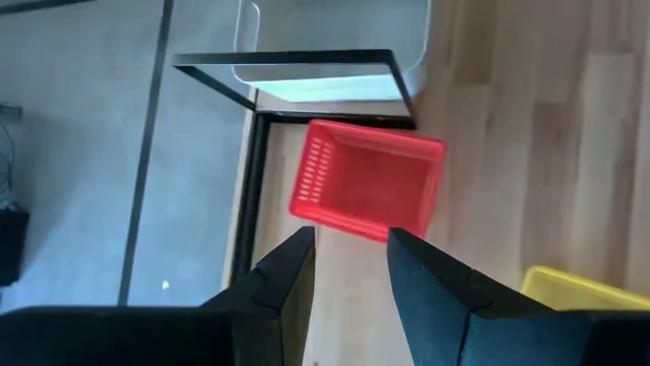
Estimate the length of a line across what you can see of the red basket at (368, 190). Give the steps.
True size ~ 15.3 cm
Opposite edges: (299, 164), (436, 197)
Apparent size = sqrt((436 - 299)**2 + (197 - 164)**2) = 141 px
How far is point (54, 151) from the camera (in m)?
2.05
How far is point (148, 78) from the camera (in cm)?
180.5
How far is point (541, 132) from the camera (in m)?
0.34
